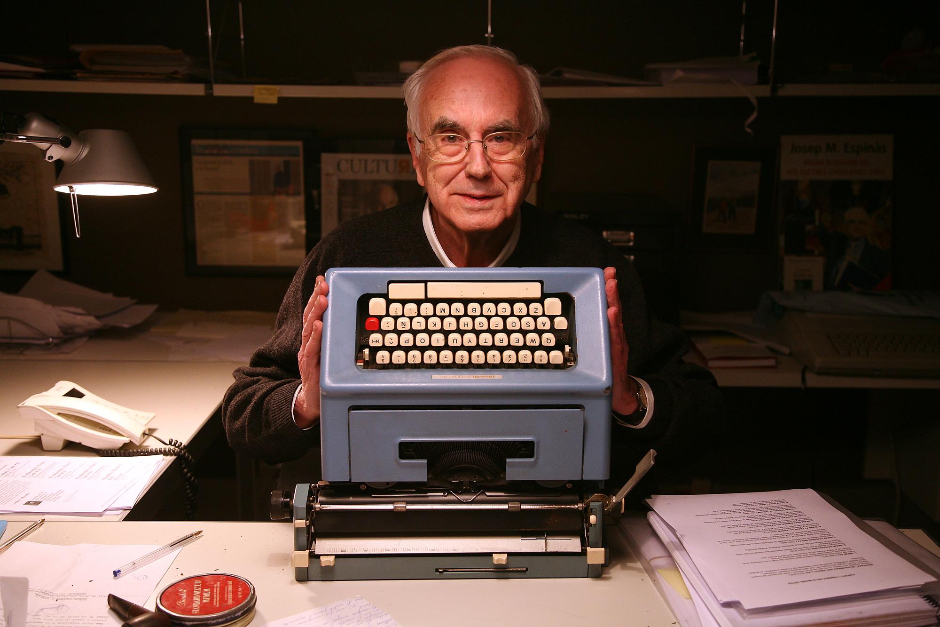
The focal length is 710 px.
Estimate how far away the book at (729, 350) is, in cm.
196.0
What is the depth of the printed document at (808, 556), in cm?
92.8
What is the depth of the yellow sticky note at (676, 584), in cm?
93.7
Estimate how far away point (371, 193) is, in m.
2.398
